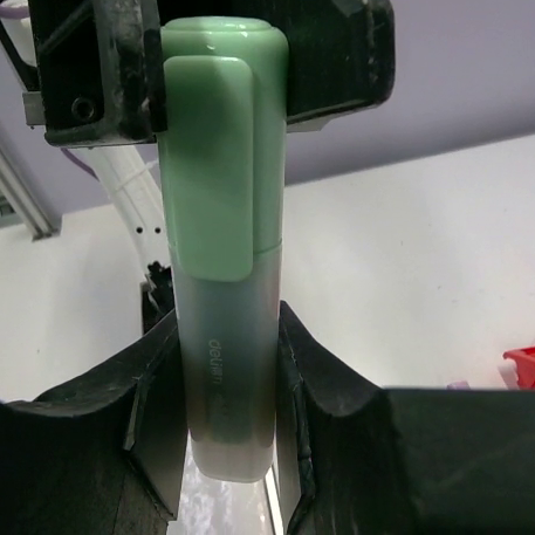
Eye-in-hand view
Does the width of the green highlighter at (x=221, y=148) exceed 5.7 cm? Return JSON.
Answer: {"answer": false}
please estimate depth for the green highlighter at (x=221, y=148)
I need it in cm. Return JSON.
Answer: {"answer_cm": 8.3}
